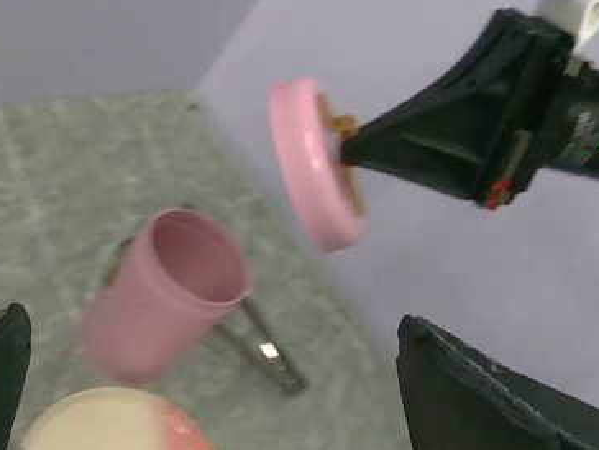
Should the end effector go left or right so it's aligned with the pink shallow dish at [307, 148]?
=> right
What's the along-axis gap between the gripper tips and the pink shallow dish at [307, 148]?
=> 6.9 inches
